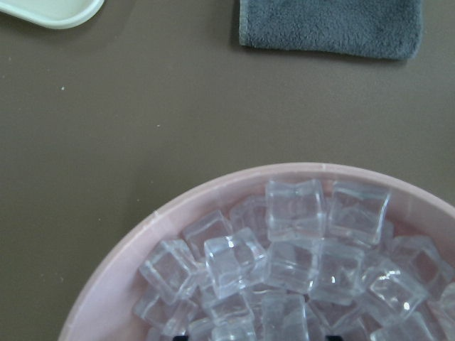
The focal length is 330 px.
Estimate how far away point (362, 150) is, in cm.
22.9
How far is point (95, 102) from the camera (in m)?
0.237
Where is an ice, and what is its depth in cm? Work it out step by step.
Location: (296, 205)
Edge pixels: (267, 211), (325, 209)
Apparent size = √((325 - 267)² + (211 - 209)²) = 58 px
Actual size ≈ 2.5 cm
Depth = focal length × actual size / apparent size = 330 × 2.5 / 58 = 14.2 cm
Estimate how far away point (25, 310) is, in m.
0.224
